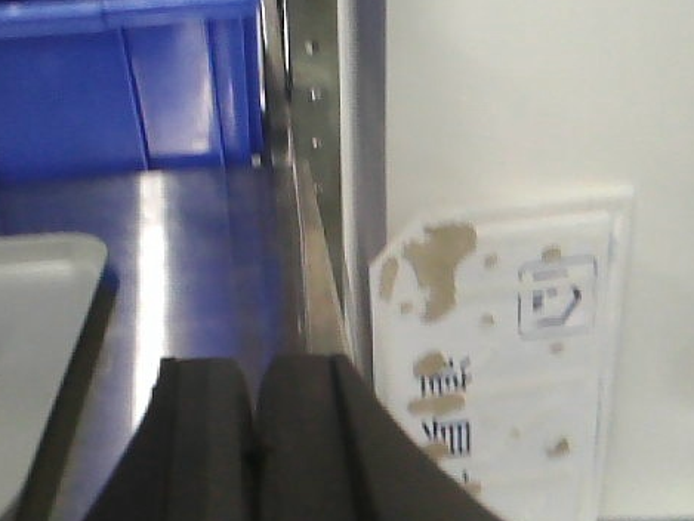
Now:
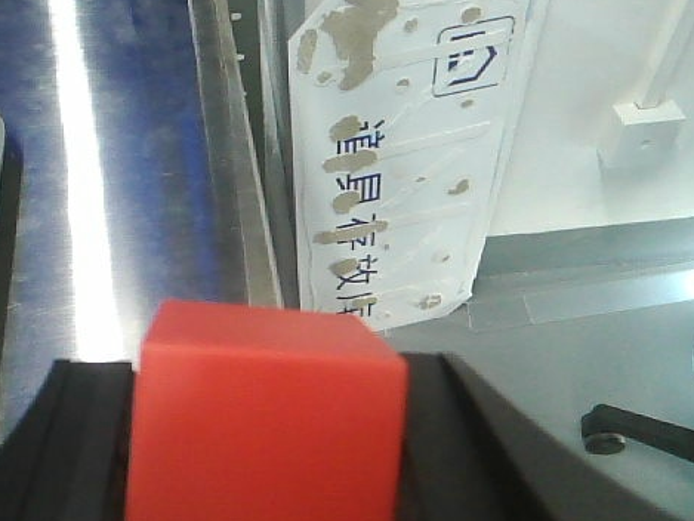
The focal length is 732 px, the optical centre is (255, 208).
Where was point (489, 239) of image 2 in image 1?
[600, 520]
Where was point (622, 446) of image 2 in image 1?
out of view
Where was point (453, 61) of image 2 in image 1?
[537, 301]
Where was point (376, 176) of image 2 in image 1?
[465, 426]
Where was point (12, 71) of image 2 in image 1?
[117, 227]
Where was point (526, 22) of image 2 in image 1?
[608, 267]
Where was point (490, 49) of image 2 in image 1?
[575, 292]
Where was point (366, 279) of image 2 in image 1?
out of view
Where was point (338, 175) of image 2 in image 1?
[424, 420]
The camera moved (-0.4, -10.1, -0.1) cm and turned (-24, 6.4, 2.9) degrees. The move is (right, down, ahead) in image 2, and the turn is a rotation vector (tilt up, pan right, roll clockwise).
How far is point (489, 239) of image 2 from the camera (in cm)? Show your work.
Match in image 1: (600, 520)
Lens distortion: small
With the camera's turn undone = (600, 520) rotated by (24, -6.4, -2.9) degrees = (489, 177)
Disparity in y = 177 - 239 = -62 px
Pixels from centre = 177 - 208 = -31 px
Depth = (focal length * move down - pixels from centre * move ahead) / disparity = (732 * (-10.1) - (-31) * (-0.1)) / (-62) = (-7393.2 - 3.1) / (-62) = -7396.3 / (-62) = 119.3 cm
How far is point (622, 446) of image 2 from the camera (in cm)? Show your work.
Match in image 1: out of view, so can't triangulate
Depth ~ 104.9 cm
